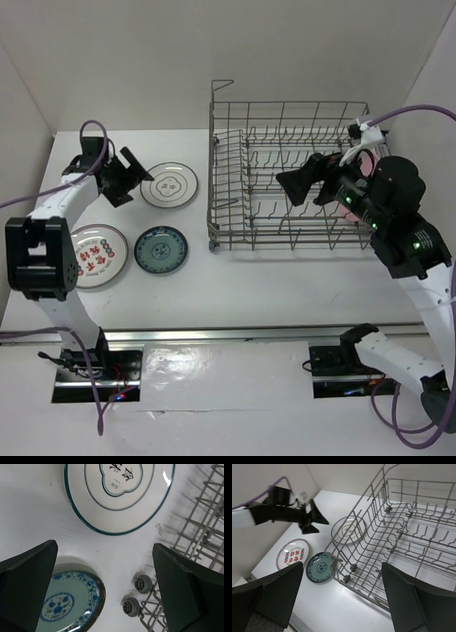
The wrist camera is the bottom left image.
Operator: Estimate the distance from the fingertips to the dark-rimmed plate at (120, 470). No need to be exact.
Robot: 0.14m.
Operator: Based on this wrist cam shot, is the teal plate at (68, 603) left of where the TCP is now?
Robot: yes
